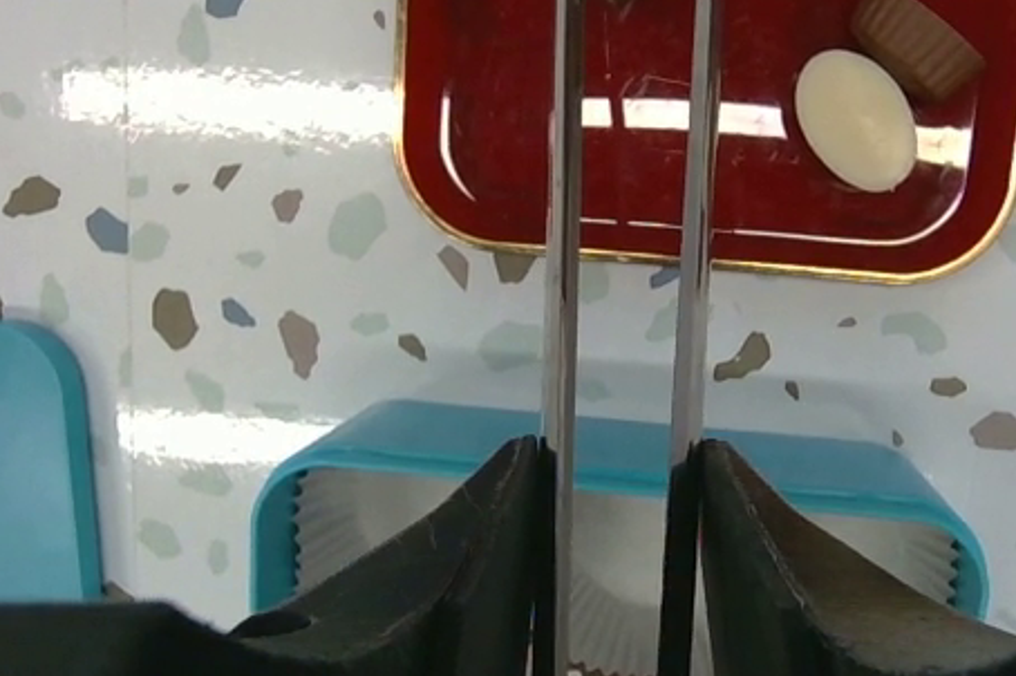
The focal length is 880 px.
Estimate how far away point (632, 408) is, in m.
0.267
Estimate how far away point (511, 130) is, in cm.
25.4
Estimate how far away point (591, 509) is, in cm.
26.7
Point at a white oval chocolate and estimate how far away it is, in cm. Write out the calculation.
Position in the image: (855, 113)
Edges: (803, 67), (907, 171)
Apparent span = √((907 - 803)² + (171 - 67)²) = 147 px
Physical span ≈ 3.9 cm
Distance from the camera = focal length × physical span / apparent span = 880 × 3.9 / 147 = 23.3 cm
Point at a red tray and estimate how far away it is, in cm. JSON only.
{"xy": [477, 19], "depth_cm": 25.0}
